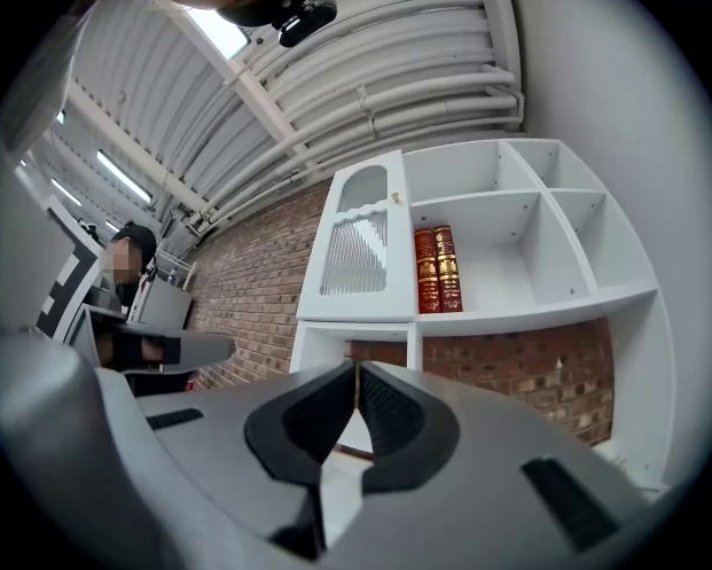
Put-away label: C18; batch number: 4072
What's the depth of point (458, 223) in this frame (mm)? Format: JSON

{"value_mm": 471}

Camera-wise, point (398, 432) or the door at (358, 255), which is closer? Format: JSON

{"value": "point (398, 432)"}

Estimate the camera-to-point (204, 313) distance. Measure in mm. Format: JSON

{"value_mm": 1437}

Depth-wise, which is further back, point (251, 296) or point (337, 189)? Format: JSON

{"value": "point (251, 296)"}

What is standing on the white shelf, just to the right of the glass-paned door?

Two red and gold books

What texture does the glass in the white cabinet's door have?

Vertical ridges

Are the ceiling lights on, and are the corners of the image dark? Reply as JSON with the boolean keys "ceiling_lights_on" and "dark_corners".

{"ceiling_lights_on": true, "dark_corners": true}

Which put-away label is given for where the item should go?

The put-away label given is C18.

